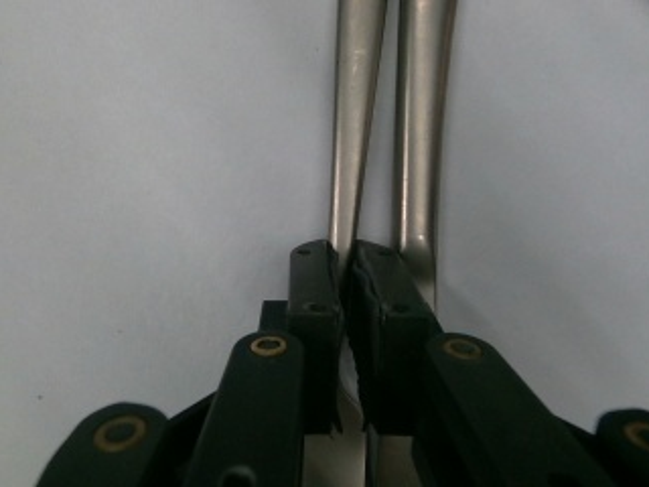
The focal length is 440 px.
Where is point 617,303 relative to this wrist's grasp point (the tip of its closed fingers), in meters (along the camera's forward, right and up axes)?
(0.000, 0.071, -0.008)

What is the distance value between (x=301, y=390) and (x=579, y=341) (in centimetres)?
8.4

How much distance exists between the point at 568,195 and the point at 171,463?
105 mm

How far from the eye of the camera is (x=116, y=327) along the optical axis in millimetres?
105

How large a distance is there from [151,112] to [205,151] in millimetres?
16

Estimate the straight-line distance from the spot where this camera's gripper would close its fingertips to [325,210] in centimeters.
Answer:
1.8

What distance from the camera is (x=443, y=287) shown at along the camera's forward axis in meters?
0.107

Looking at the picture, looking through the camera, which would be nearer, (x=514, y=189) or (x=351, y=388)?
(x=351, y=388)

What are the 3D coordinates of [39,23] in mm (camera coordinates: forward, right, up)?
(103, -70, 54)

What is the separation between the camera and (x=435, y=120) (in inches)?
4.20

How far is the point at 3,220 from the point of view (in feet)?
0.336

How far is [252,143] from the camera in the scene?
107mm

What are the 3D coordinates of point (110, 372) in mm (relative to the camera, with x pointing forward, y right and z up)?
(104, -53, -32)

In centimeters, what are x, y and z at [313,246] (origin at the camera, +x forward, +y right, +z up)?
(9.4, -0.3, -0.1)

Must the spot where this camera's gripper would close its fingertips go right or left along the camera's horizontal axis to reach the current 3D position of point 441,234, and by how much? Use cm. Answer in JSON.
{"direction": "right", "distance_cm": 2.7}

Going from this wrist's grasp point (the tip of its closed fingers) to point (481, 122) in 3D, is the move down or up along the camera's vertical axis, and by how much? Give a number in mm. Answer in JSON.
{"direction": "up", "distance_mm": 36}

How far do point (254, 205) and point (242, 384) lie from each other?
0.181 ft

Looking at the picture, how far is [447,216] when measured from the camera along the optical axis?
110 millimetres

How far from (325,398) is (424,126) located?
67 millimetres

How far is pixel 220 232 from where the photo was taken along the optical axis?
10.6 centimetres

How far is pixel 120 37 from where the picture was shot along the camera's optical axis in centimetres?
10.4

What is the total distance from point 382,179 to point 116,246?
66 millimetres

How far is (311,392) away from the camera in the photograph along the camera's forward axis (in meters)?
0.073
